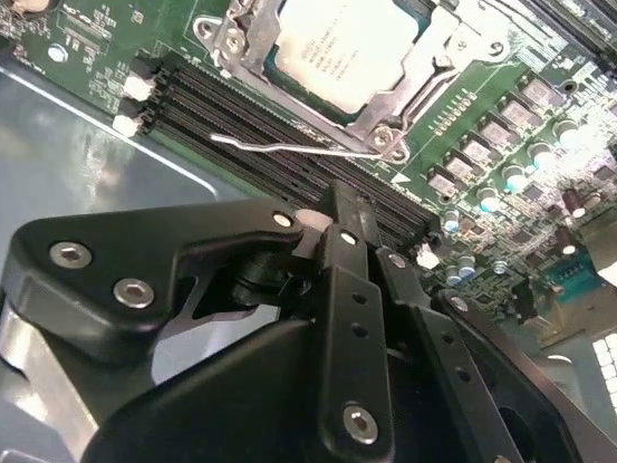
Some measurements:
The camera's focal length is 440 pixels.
Tell me the distance between the camera and the cpu at (338, 37). Report lengths in cm. Format: JSON
=> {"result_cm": 16.0}
I need to know which is nearer the camera, point (35, 185) or point (435, 430). Format: JSON
=> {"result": "point (435, 430)"}
Report the depth value at point (370, 29). Report lengths in cm. Format: JSON
=> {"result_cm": 15.7}
Of point (329, 7) and point (484, 208), which sits deeper in the scene? Format: JSON
=> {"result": "point (484, 208)"}
depth from camera for point (333, 44)
Report lengths in cm. Format: JSON
=> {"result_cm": 16.2}
distance from camera to point (136, 338) in cm? Format: JSON
=> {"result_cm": 6.7}
How long would a straight line from the cpu at (338, 37) to point (370, 29) be in cm? Format: JSON
=> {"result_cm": 1.2}
